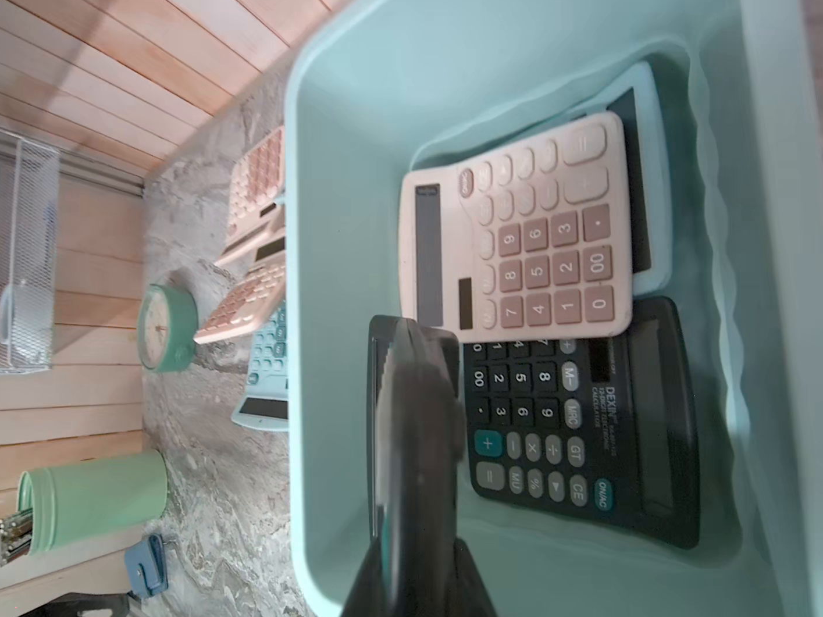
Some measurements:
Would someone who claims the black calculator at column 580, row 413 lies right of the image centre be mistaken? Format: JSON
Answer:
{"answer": "no"}
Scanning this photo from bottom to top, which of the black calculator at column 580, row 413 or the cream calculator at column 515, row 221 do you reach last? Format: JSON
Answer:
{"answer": "the cream calculator"}
